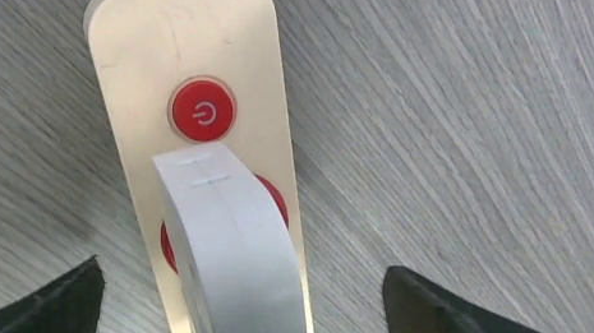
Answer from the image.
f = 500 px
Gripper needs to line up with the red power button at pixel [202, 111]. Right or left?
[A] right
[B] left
B
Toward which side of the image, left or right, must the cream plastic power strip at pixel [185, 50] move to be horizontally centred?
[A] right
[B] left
A
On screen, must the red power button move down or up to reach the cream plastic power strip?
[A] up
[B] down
A
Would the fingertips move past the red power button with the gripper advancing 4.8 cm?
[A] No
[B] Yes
B
